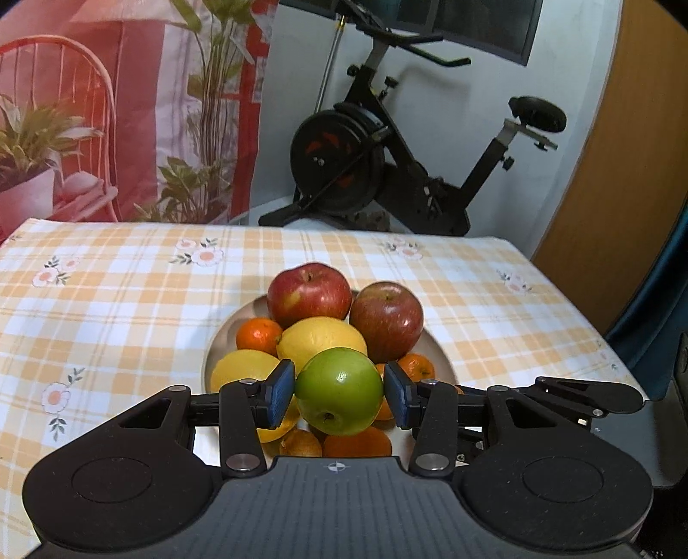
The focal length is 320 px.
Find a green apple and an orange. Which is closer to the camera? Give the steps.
Green apple: at (338, 391), depth ≈ 13.5 cm
Orange: at (371, 443), depth ≈ 18.0 cm
Depths: 13.5 < 18.0
Closer to the camera: green apple
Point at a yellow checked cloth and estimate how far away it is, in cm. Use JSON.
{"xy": [111, 315], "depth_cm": 25.2}
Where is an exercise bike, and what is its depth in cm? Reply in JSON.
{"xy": [340, 169], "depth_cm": 127.1}
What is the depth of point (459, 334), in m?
0.328
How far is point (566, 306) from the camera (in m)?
0.421
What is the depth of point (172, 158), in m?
0.648
